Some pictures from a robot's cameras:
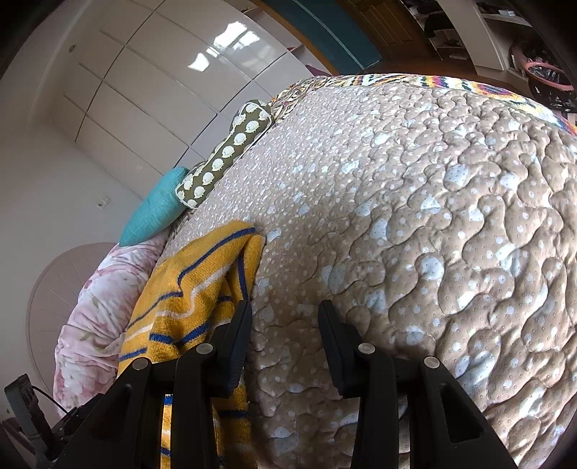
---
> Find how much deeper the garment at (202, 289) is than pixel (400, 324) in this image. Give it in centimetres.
Approximately 5.6 cm
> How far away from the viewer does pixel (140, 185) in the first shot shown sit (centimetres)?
Approximately 192.8 cm
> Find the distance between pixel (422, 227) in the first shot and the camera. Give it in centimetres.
Approximately 9.7 cm
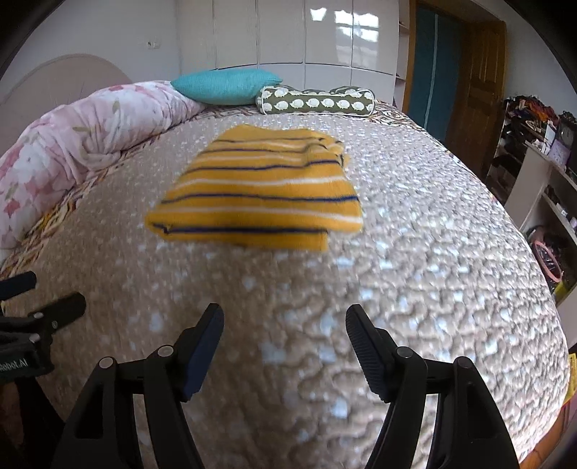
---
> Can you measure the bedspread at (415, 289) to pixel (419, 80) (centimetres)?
Approximately 309.1 cm
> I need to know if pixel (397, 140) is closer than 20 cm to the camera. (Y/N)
N
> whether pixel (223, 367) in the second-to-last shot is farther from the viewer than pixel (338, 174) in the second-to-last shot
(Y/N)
N
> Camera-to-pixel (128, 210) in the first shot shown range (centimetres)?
Approximately 181.5 cm
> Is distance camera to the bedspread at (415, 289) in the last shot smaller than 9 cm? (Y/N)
N
